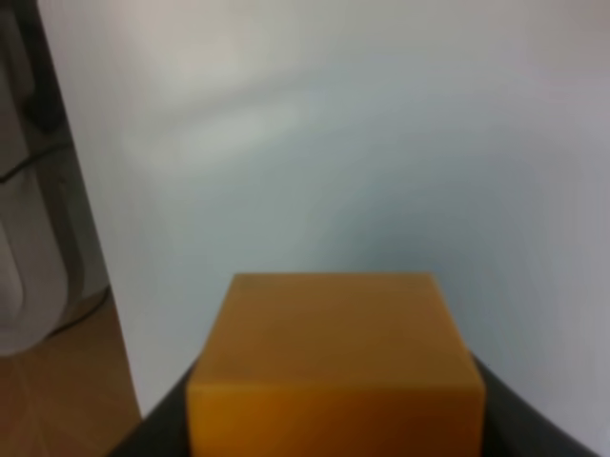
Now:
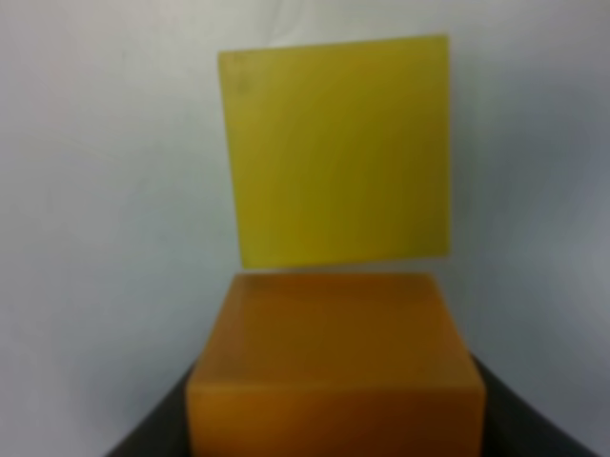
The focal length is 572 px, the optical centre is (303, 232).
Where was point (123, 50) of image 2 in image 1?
out of view
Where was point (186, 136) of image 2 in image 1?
out of view
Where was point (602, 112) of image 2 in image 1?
out of view
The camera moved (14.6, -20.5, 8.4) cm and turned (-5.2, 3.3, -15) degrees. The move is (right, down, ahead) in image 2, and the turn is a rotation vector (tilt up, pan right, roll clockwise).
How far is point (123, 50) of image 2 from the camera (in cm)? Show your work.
Match in image 1: out of view, so can't triangulate
Estimated depth ≈ 14.2 cm
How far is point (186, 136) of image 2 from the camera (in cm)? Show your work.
Match in image 1: out of view, so can't triangulate
Estimated depth ≈ 14.8 cm
